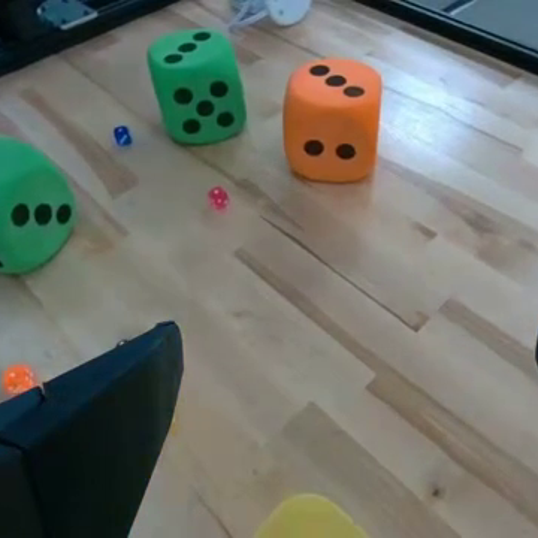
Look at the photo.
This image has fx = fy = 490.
Input: If the teal die located at (192, 60) is towed to the left on screen, is it being pulled toward the orange die located at (335, 87)?
Options: yes | no
Output: no
Input: If I drag the orange die located at (335, 87) straight away from the teal die located at (192, 60), which way does it move in the image, right or left?
Options: right | left
Output: right
